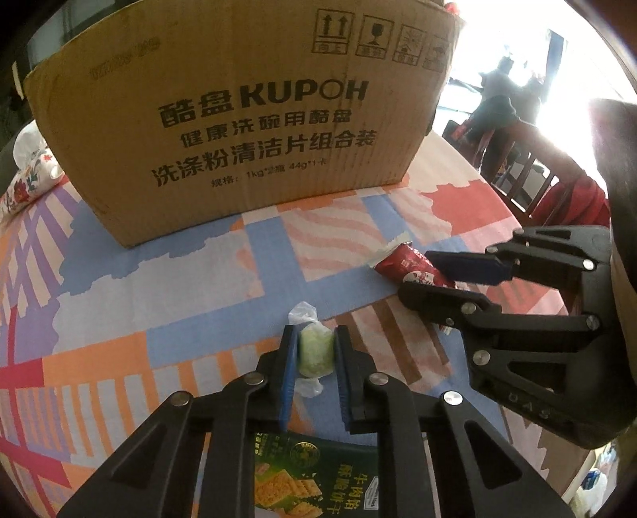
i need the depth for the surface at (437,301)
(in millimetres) It's roughly 113 mm from the lens.
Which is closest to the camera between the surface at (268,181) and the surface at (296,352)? I'd say the surface at (296,352).
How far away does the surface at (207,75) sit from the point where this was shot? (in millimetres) 71 mm, roughly.
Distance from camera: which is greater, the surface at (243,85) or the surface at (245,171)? the surface at (245,171)
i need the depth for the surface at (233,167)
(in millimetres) 124 mm from the camera.
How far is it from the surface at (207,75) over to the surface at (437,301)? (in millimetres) My estimate is 151 mm.
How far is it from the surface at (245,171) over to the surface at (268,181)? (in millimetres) Approximately 18 mm.
